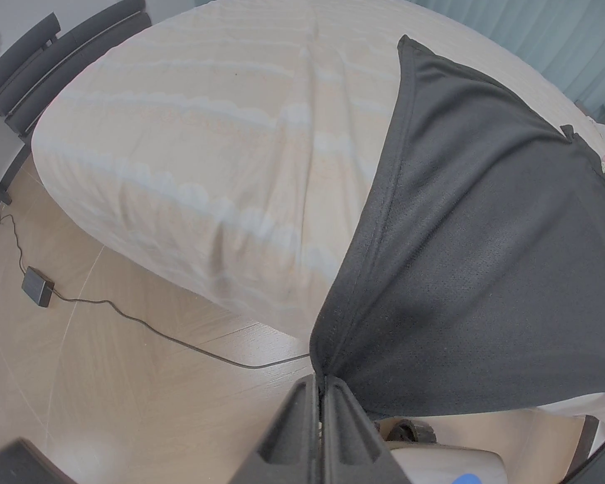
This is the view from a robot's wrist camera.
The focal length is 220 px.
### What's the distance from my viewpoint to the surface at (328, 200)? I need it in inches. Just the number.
4.9

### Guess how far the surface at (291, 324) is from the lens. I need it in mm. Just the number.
199

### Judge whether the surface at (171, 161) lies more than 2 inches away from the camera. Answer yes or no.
Yes.

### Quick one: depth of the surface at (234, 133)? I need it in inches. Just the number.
5.7

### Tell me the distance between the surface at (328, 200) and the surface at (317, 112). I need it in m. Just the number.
0.077

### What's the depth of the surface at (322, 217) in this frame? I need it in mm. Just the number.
122

